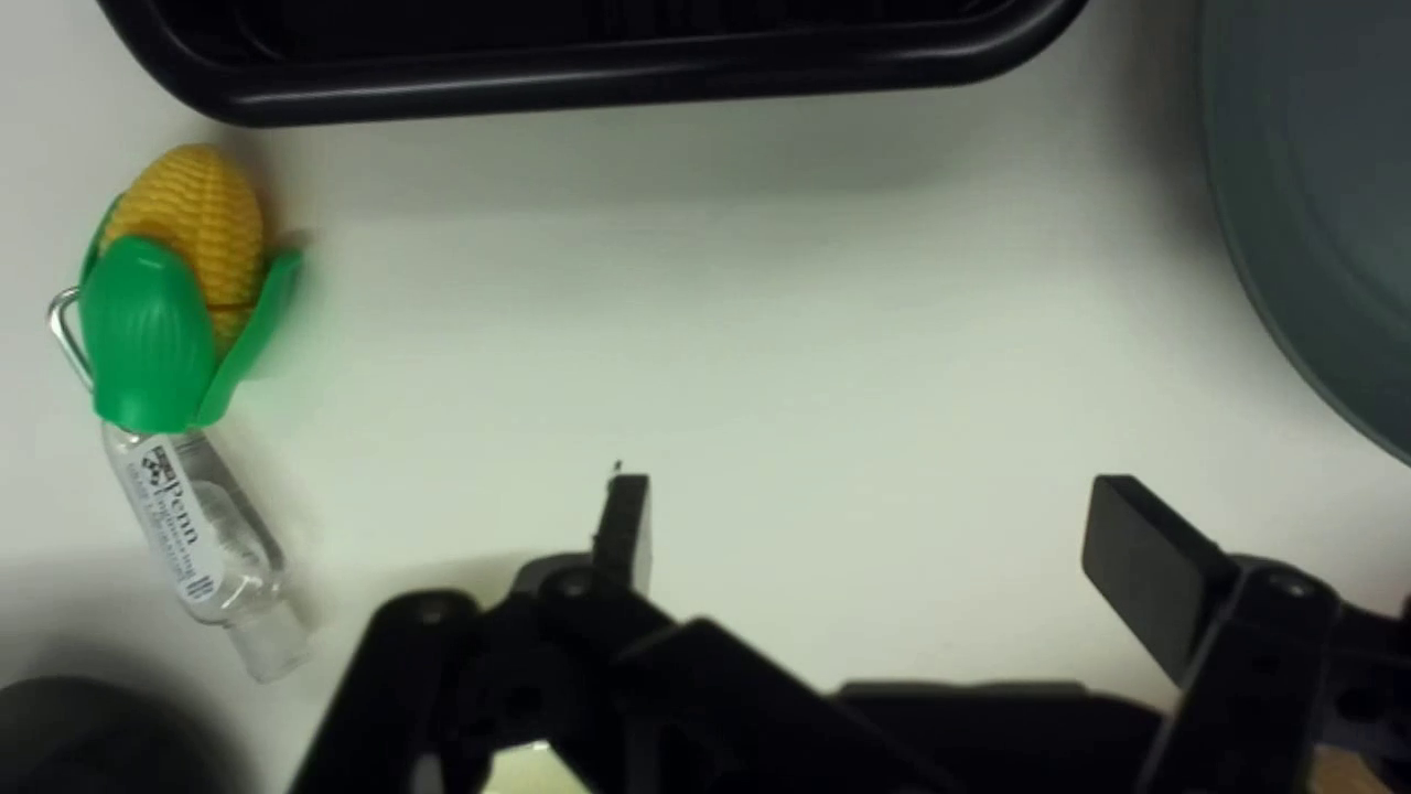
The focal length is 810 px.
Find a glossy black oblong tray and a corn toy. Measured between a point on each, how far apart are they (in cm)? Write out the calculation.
Glossy black oblong tray: at (271, 62), depth ≈ 20.6 cm
Corn toy: at (179, 293), depth ≈ 20.6 cm
Difference in the image plane ≈ 6.4 cm
Depth difference = 20.6 - 20.6 = 0.0 cm
Straight-line distance = sqrt(difference in the image plane^2 + depth difference^2) = sqrt(6.4^2 + 0.0^2) = 6.4 cm
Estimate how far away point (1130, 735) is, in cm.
8.8
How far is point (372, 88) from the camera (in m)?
0.20
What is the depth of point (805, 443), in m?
0.25
